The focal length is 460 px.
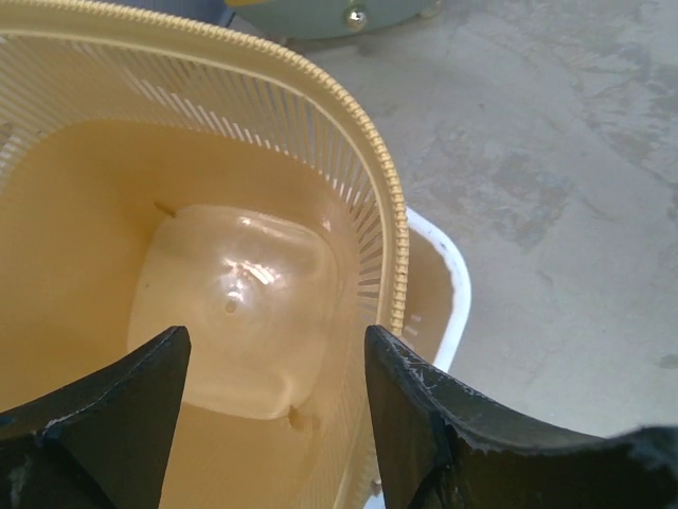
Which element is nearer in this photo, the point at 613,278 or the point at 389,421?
the point at 389,421

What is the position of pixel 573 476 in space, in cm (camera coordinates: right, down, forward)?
(2.3, 2.2, 4.6)

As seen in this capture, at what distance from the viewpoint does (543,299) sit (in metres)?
0.444

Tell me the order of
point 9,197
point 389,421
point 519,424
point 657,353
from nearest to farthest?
point 519,424, point 389,421, point 9,197, point 657,353

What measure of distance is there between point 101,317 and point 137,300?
31 millimetres

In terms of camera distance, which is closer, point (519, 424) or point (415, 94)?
point (519, 424)

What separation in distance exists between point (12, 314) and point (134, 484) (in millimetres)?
237

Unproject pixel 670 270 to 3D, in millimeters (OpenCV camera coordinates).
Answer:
(302, 15, 441)

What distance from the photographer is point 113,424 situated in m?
0.081

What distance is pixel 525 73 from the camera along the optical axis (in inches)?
18.45

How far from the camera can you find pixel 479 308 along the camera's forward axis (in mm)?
446

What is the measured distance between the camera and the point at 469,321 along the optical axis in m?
0.445

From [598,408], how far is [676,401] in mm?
66

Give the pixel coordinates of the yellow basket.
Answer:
(37, 276)

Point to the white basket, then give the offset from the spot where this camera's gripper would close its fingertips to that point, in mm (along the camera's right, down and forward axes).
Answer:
(452, 278), offset (81, -12, 109)

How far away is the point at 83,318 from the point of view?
0.308 metres

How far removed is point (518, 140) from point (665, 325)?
21.5 centimetres

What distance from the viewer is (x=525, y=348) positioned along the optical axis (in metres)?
0.440

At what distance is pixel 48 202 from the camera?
27.2 cm
